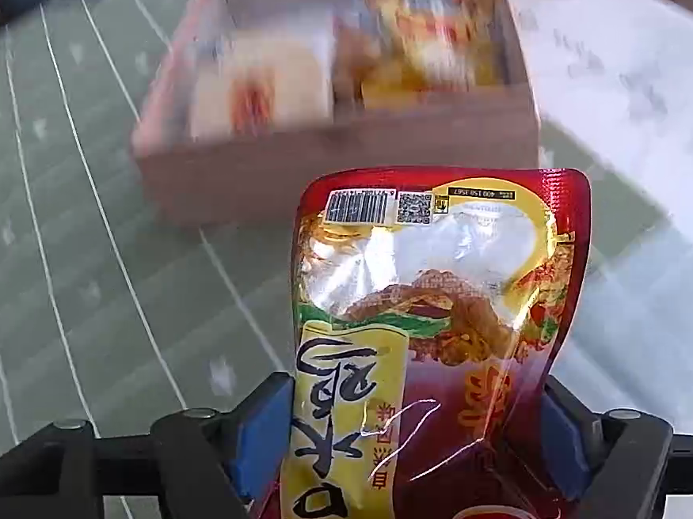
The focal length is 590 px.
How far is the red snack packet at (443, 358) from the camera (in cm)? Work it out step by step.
True span ~ 5.7 cm
Opposite edges: (296, 347), (549, 367)
Apparent span = sqrt((549 - 296)**2 + (367 - 347)**2) = 254 px
Depth = focal length * true span / apparent span = 590 * 5.7 / 254 = 13.2 cm
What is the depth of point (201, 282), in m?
0.300
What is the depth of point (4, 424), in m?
0.263
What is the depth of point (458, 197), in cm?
14.6
